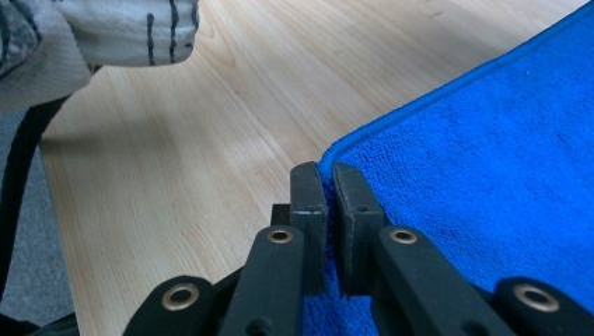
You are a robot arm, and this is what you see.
- the point at (153, 122) depth from viewpoint (centimetres): 18.8
- the point at (164, 195) vs the point at (77, 118) closest: point at (164, 195)
- the point at (360, 252) range from camera (centimetres): 7.5
- nearest to cam (the point at (339, 193)|the point at (126, 126)): point at (339, 193)
- distance the point at (530, 86) to the point at (164, 195) (centimetres): 18.2
- the point at (530, 86) camera range (centimetres): 13.4
